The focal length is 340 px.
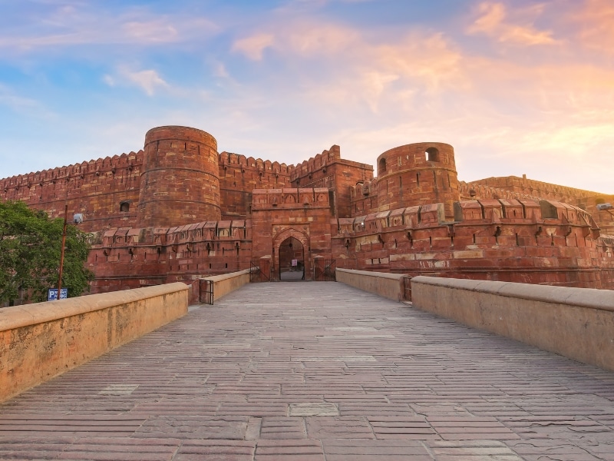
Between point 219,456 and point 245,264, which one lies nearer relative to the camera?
point 219,456

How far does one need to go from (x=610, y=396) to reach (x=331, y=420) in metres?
1.92

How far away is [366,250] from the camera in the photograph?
53.5ft

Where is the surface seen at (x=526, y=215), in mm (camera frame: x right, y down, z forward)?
(8924, -610, 13922)

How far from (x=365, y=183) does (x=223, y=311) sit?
2145cm

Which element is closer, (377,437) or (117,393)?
(377,437)

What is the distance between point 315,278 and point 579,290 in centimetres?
1332

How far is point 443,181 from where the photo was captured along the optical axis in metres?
19.9

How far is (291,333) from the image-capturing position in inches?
181

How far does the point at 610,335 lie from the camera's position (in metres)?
2.71

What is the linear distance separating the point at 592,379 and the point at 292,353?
99.0 inches

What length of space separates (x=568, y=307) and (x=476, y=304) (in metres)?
1.61

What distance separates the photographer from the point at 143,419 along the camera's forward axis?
2.07 metres

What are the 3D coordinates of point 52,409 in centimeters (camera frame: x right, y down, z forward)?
(-167, 117, 225)

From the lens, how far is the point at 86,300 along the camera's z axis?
3514mm

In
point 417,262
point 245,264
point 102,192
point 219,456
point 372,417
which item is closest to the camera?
point 219,456

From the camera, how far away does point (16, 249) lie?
54.5ft

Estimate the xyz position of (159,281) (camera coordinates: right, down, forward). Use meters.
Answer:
(-8.48, 2.93, 19.62)

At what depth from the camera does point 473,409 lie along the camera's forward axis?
2.16 m

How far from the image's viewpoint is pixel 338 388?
8.37 feet

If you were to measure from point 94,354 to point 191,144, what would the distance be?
23091 millimetres

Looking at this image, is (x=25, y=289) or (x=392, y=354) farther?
(x=25, y=289)

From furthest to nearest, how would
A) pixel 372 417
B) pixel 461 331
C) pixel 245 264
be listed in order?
1. pixel 245 264
2. pixel 461 331
3. pixel 372 417
